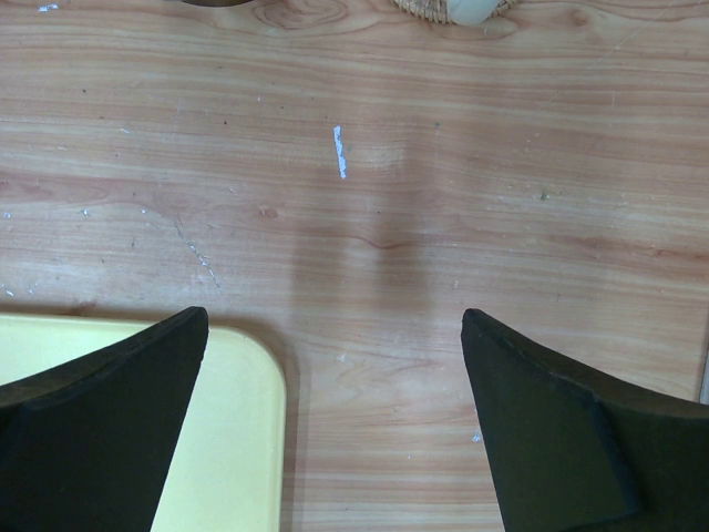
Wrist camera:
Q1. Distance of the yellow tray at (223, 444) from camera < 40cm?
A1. Yes

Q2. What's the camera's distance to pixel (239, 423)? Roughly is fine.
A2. 23cm

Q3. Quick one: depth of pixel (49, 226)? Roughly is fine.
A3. 22cm

